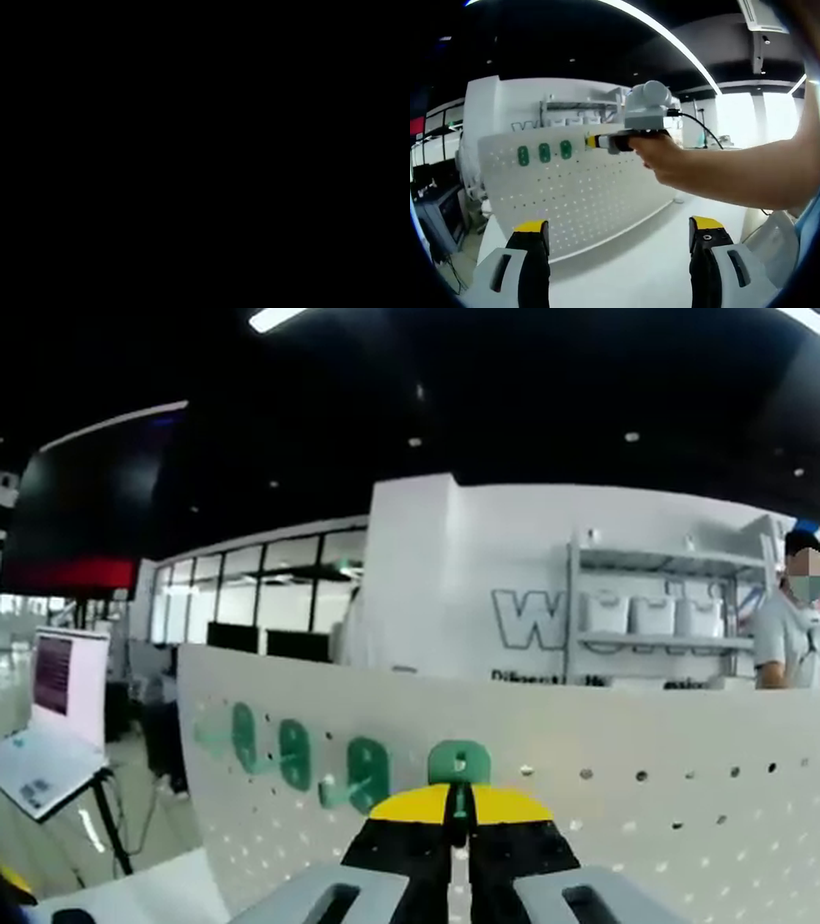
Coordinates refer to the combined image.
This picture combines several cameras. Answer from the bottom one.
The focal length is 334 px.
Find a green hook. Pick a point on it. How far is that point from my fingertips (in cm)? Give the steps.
Where the fingertips would meet: pixel (486, 766), depth ≈ 12.8 cm
Green hook: pixel (459, 769), depth ≈ 12.2 cm
Forward = object depth − fingertip depth = 12.2 − 12.8 = -0.6 cm
Right of the fingertips ≈ -1.1 cm
Down from the fingertips ≈ -0.1 cm
Distance = √(forward² + right² + down²) = √((-0.6)² + (-1.1)² + (-0.1)²) = 1.3 cm
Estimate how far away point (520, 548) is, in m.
2.641
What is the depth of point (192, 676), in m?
0.206
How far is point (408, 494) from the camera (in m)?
2.671
